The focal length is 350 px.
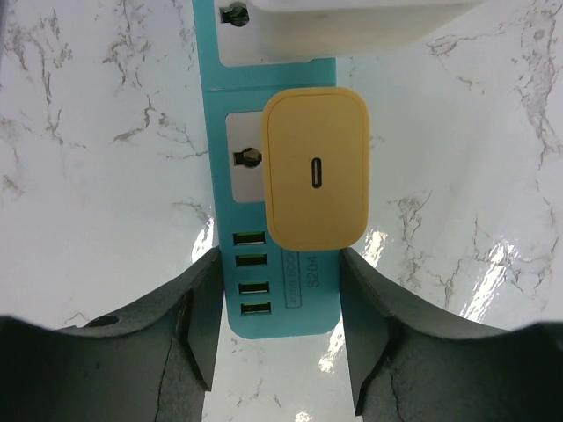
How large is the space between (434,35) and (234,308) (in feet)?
0.464

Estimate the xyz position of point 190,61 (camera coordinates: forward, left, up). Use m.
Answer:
(0.148, 0.041, 0.065)

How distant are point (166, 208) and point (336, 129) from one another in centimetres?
9.9

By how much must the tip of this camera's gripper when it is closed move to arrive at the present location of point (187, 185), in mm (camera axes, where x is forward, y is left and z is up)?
(12, 45, 31)

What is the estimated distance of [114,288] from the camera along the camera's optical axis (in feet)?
0.570

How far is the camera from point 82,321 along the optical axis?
0.583 feet

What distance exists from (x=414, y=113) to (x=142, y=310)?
0.138 metres

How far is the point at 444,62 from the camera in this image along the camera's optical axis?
151 millimetres

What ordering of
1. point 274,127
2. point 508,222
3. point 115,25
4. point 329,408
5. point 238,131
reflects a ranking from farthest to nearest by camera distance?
point 508,222
point 115,25
point 238,131
point 274,127
point 329,408

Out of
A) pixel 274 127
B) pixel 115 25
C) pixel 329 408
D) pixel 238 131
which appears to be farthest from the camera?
pixel 115 25

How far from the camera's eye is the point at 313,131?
98mm

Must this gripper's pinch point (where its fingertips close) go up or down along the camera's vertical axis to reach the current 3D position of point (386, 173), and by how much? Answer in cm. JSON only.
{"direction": "up", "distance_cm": 3.7}

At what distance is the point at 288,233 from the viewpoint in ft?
0.352

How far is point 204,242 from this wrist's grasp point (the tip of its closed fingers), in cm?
4.3

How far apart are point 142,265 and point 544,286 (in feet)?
0.687

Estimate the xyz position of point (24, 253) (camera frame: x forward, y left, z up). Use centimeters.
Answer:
(16.7, 12.9, -2.0)

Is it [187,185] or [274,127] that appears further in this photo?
[187,185]

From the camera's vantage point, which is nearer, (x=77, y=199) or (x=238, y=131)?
(x=238, y=131)

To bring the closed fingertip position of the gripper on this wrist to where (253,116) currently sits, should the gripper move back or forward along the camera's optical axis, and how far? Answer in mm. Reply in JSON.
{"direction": "back", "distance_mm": 32}

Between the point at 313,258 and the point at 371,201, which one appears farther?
the point at 371,201

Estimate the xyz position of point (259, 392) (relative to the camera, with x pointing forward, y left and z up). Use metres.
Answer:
(0.192, 0.015, -0.101)

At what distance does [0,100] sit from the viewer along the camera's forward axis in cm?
14.9

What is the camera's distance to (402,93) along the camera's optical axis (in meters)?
0.154

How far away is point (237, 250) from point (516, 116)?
14.2 centimetres

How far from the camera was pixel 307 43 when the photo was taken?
0.095m

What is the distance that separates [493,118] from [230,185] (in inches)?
4.93

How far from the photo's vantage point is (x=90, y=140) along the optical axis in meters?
0.155
